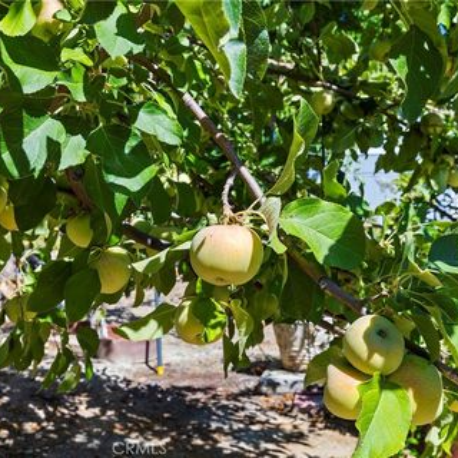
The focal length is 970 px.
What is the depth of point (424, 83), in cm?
121.5
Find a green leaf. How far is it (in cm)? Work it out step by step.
Location: (296, 146)
Opposite edges: (279, 193), (311, 108)
Size in pixels = √((311 − 279)² + (193 − 108)²) = 91 px
Actual size ≈ 9.5 cm
Depth = focal length × actual size ÷ size in pixels = 970 × 9.5 ÷ 91 = 101.3 cm
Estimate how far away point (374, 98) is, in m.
1.85
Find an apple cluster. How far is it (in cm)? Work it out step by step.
Location: (387, 361)
Opposite edges: (332, 355), (442, 392)
Size in pixels = √((442 − 332)² + (392 − 355)²) = 116 px
Actual size ≈ 11.8 cm
Depth = focal length × actual size ÷ size in pixels = 970 × 11.8 ÷ 116 = 98.7 cm
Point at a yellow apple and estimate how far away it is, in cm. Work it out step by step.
Location: (226, 255)
Opposite edges: (189, 255), (261, 255)
Size in pixels = 261 − 189 = 72 px
Actual size ≈ 7.4 cm
Depth = focal length × actual size ÷ size in pixels = 970 × 7.4 ÷ 72 = 99.7 cm
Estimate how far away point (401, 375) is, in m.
0.99
